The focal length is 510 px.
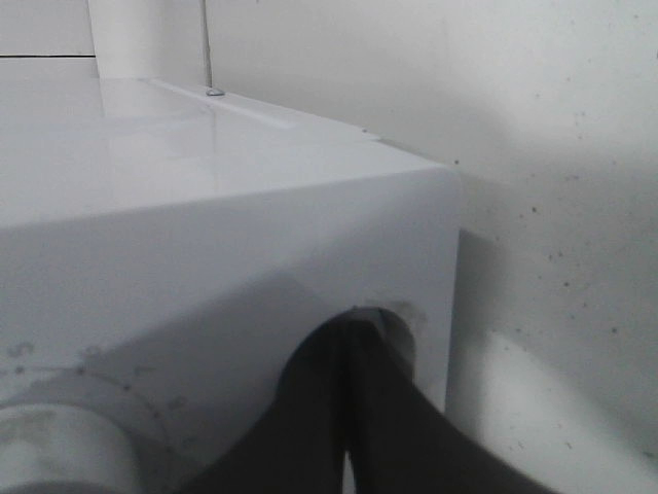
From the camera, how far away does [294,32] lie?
0.215 metres

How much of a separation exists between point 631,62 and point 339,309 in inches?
2.77

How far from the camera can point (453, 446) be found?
0.239ft

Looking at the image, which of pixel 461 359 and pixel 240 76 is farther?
pixel 240 76

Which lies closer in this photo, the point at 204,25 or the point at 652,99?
the point at 652,99

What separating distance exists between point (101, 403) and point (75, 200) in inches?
1.29

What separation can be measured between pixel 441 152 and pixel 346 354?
0.219 feet

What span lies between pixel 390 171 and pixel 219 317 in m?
0.045

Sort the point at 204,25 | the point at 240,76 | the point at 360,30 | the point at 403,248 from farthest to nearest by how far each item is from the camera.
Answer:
the point at 204,25, the point at 240,76, the point at 360,30, the point at 403,248

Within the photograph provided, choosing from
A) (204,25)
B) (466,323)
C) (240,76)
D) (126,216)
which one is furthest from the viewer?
(204,25)

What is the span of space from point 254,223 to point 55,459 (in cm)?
4.5

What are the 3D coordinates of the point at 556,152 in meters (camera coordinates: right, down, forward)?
(0.048, -0.016, 0.109)

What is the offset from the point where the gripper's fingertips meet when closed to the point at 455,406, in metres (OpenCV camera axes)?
(0.036, 0.019, 0.027)

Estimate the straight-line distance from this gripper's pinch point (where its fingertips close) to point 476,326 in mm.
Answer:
41

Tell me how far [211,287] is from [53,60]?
30.05 inches

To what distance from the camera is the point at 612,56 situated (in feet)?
0.318

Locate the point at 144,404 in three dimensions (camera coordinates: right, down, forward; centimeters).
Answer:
(-3.1, 3.0, 8.6)

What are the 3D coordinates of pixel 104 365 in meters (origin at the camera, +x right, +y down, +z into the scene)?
(-0.036, 0.022, 0.082)

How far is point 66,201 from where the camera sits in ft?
0.269

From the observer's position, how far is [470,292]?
5.37 inches

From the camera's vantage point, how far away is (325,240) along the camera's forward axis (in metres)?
0.097

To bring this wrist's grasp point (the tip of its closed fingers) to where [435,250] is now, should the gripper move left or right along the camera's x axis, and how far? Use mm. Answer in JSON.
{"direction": "right", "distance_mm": 22}

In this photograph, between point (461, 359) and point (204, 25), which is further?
point (204, 25)

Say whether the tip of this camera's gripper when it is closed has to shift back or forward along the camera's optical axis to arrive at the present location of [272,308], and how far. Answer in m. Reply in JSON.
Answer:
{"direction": "back", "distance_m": 0.027}

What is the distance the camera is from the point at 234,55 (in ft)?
0.923

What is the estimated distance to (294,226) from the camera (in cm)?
9.4

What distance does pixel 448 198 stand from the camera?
10.9 centimetres
